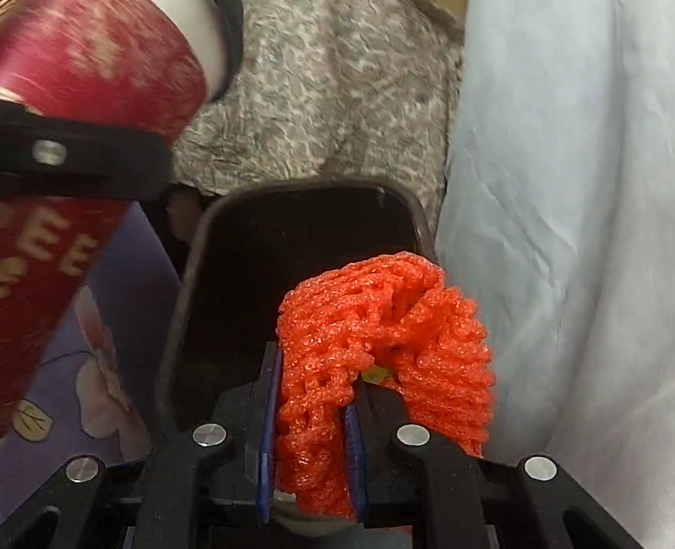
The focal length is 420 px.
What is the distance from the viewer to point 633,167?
0.473ft

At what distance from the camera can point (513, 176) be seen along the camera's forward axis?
1.052 feet

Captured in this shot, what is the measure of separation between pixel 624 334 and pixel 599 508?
4.44 inches

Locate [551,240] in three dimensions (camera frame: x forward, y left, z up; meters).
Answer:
(0.289, -0.163, 0.024)

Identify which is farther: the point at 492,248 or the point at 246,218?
the point at 246,218

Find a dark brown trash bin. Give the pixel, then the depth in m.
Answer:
(241, 246), 0.448 m

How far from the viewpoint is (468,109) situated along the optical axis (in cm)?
38.9

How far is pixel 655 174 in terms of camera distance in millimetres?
129

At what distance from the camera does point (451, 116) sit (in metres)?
0.708

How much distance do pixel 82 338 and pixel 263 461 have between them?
0.858 feet

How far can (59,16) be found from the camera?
8.5 centimetres

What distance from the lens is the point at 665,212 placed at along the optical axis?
0.403 ft

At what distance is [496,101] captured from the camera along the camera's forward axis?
0.325m

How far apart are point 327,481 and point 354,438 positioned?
0.016 meters

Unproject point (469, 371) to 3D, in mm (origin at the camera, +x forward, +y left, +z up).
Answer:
(98, -33, -24)

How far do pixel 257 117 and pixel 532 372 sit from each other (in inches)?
24.30

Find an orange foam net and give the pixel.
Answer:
(377, 348)

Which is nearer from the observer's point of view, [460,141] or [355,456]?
[355,456]

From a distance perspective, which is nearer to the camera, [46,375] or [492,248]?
[46,375]
